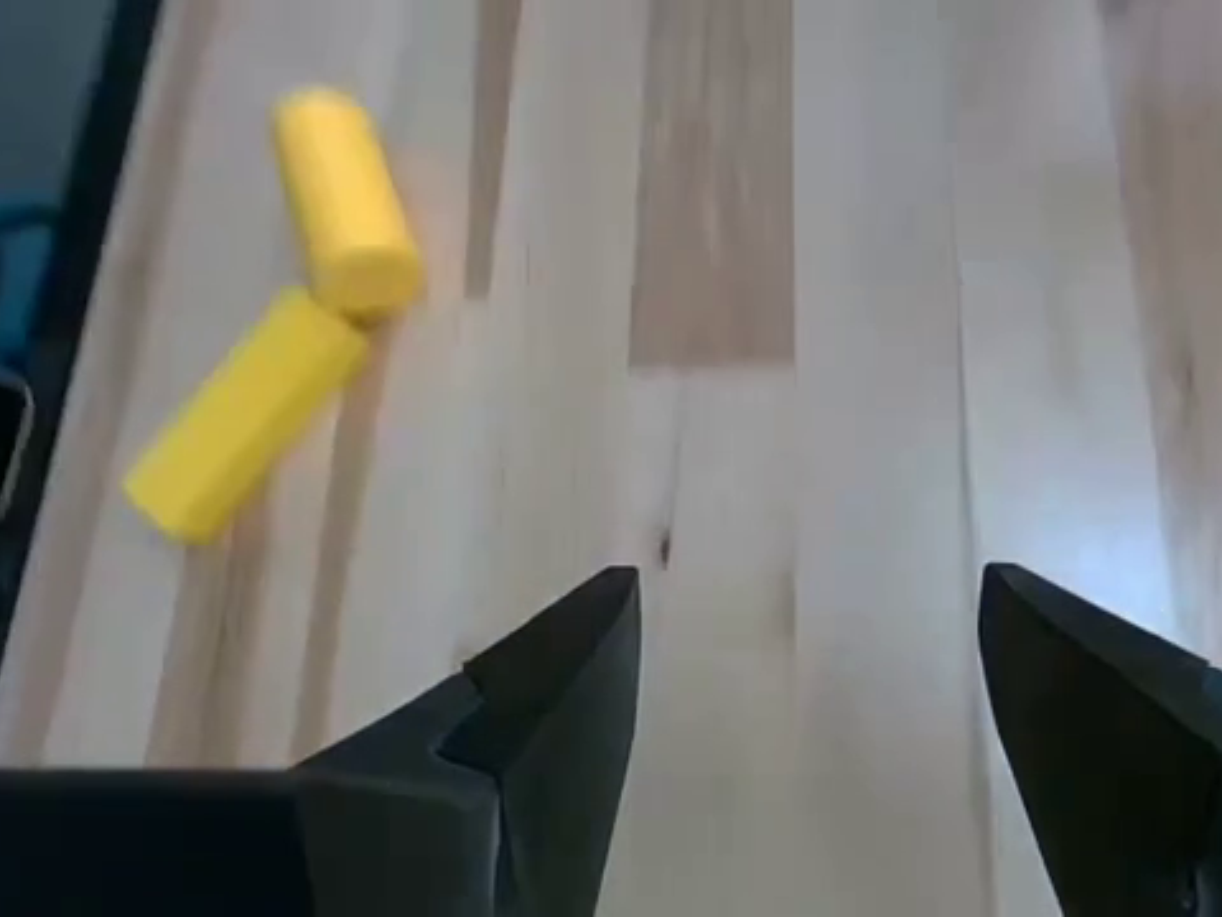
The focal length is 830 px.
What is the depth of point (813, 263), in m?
0.23
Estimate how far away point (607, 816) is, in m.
0.09
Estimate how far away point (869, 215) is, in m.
0.23
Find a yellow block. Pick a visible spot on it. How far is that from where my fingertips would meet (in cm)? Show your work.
Where the fingertips would meet: at (801, 603), depth ≈ 10.9 cm
Yellow block: at (212, 454), depth ≈ 22.7 cm
Ahead = object depth − fingertip depth = 22.7 − 10.9 = 11.8 cm
Right of the fingertips ≈ -15.1 cm
Down from the fingertips ≈ -2.1 cm
Total distance = √(ahead² + right² + down²) = √(11.8² + (-15.1)² + (-2.1)²) = 19.3 cm
